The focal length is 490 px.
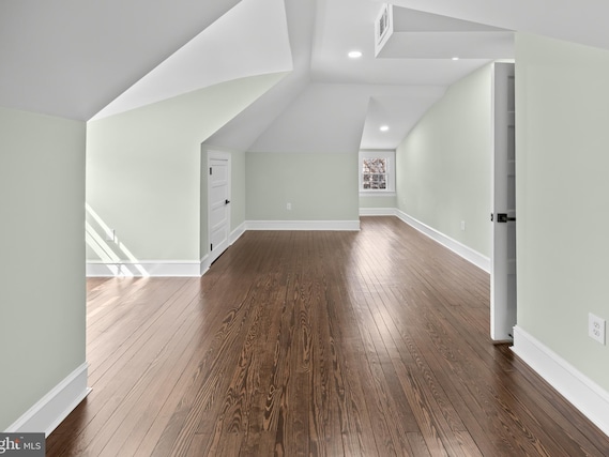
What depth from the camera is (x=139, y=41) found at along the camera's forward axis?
217 cm

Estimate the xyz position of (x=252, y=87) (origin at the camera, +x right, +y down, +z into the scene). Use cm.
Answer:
(-56, -152, 524)

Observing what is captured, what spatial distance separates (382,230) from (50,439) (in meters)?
7.57

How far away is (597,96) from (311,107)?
5.71 m

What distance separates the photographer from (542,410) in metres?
2.24

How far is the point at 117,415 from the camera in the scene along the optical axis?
2.25m

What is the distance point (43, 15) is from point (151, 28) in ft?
2.40

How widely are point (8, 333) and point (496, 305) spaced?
9.00ft

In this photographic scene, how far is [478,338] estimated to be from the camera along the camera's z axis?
324 cm

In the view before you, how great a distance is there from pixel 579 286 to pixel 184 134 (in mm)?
4105

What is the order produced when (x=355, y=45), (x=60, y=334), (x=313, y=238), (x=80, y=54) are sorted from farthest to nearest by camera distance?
(x=313, y=238), (x=355, y=45), (x=60, y=334), (x=80, y=54)

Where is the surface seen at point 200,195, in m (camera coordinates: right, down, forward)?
(-1.14, -0.36, 5.36)

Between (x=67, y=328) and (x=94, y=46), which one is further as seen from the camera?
(x=67, y=328)

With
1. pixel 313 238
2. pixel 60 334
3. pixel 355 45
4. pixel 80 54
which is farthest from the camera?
pixel 313 238

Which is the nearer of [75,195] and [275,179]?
[75,195]

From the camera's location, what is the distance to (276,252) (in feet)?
22.6

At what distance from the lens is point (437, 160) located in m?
7.62

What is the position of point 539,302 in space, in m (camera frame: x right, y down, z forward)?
(1.34, 0.42, 2.73)

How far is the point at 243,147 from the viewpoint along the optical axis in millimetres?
8255

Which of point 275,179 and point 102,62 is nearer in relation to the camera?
point 102,62

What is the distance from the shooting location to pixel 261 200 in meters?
9.23

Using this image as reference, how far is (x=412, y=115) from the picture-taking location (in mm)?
8411

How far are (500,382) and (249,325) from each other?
5.72 feet
